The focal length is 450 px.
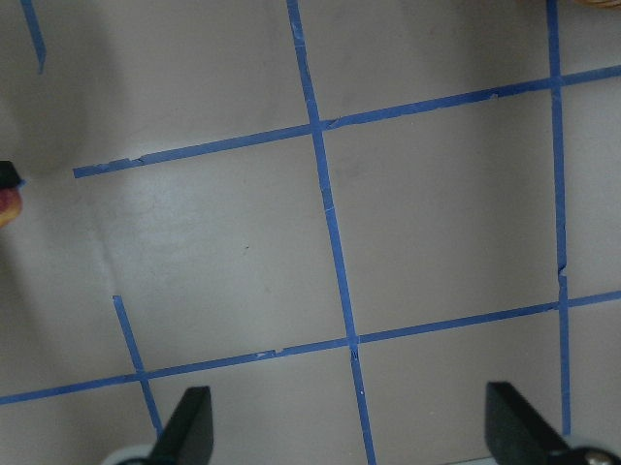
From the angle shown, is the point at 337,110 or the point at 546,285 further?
the point at 546,285

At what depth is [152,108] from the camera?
1.432 feet

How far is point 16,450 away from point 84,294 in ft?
0.77

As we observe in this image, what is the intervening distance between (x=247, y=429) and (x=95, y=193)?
32.3cm

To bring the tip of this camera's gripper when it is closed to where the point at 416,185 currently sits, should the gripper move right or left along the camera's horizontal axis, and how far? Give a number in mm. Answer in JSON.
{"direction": "right", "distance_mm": 95}

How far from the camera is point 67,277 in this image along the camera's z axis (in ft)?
1.59

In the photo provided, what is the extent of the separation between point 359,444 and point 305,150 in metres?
0.36

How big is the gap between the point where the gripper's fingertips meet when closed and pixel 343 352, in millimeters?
363

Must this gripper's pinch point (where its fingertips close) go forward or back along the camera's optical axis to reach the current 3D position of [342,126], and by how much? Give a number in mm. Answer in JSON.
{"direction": "forward", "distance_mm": 284}

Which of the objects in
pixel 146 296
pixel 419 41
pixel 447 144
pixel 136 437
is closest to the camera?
pixel 419 41

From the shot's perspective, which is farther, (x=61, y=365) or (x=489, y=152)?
(x=61, y=365)

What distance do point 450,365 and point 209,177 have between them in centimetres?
34.5

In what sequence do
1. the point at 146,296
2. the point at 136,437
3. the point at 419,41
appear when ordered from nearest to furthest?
the point at 419,41, the point at 146,296, the point at 136,437

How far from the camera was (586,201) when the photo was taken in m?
0.47

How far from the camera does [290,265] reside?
48.4 centimetres

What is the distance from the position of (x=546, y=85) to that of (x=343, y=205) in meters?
0.23

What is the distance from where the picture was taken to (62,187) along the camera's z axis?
0.46m

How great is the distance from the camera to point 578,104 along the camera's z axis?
441 millimetres

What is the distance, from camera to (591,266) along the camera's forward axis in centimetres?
49.0

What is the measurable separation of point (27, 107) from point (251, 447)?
449mm

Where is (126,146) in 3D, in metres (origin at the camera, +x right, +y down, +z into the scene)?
(-0.184, -0.087, 0.447)

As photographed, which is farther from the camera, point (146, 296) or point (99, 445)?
point (99, 445)

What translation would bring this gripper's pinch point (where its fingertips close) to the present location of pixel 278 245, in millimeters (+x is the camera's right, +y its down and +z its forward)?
(-47, -46, 317)

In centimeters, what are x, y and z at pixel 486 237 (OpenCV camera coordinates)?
(18.6, 0.4, 47.9)

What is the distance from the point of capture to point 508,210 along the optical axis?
1.543 feet

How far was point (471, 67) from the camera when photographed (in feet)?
1.41

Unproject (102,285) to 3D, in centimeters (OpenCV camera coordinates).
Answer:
(-22.7, 5.5, 48.7)
